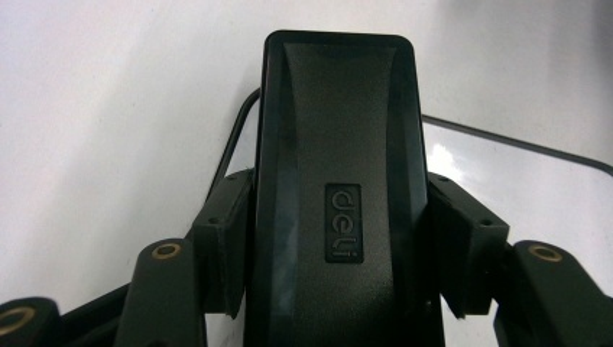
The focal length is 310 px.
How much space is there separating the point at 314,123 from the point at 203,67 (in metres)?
0.081

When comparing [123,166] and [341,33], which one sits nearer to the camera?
[341,33]

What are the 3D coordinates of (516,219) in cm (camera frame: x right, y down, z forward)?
(8.1, 1.8, 11.9)

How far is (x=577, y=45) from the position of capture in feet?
0.481

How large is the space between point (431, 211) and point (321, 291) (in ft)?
0.111

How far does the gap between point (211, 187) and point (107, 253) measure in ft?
0.145

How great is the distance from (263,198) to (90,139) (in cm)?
9.5

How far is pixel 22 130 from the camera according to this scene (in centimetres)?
12.8

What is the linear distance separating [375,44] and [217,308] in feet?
0.265

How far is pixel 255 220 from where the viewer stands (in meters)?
0.077

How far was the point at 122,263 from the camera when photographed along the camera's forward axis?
0.371ft

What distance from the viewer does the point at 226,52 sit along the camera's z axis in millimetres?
141

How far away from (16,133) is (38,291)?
0.065m

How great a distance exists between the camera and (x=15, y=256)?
11.3cm

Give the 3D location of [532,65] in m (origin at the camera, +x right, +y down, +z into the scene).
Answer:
(0.105, -0.049, 0.143)

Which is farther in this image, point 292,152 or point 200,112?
point 200,112

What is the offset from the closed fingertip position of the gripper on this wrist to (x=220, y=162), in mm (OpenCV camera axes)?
(-45, -11, 13)

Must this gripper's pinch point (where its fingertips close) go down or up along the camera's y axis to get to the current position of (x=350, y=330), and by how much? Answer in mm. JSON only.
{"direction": "down", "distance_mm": 28}

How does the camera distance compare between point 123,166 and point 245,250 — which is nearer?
point 245,250

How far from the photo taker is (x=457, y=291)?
6.8 cm

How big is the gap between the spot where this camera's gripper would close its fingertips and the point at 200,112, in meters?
0.067

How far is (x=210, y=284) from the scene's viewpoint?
6.6cm

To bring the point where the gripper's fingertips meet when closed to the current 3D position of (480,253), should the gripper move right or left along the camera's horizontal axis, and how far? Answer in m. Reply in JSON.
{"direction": "right", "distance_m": 0.026}

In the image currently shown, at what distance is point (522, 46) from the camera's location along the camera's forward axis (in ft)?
0.478

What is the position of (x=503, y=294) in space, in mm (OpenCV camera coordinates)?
(40, 24, 62)
